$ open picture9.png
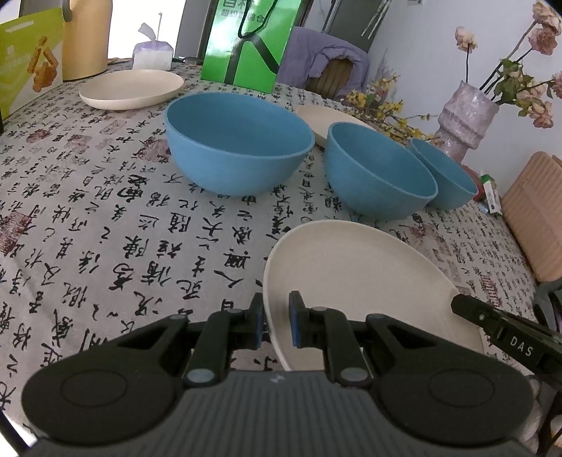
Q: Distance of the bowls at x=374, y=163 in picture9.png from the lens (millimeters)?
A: 360
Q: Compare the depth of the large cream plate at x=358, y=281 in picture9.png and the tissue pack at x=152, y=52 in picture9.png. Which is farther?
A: tissue pack
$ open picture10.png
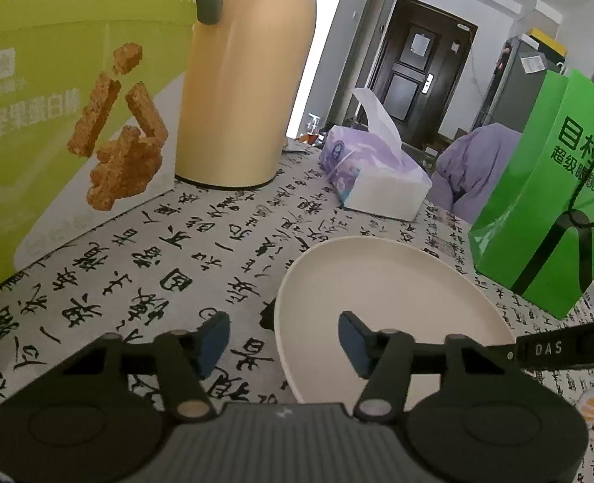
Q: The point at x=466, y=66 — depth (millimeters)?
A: 3530
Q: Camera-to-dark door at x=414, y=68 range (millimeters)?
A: 3904
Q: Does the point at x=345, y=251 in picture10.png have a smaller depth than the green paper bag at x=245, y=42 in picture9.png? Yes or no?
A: Yes.
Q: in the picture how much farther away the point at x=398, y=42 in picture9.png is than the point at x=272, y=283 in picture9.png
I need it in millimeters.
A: 1555
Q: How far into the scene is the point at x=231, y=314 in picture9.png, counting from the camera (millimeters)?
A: 96
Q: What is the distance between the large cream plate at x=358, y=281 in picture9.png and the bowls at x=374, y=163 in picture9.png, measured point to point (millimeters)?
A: 212
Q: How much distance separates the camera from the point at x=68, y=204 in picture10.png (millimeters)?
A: 179
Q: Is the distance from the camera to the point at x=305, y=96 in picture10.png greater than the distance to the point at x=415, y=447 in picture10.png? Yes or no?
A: Yes.
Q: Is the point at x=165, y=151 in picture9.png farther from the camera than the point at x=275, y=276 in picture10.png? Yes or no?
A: Yes.
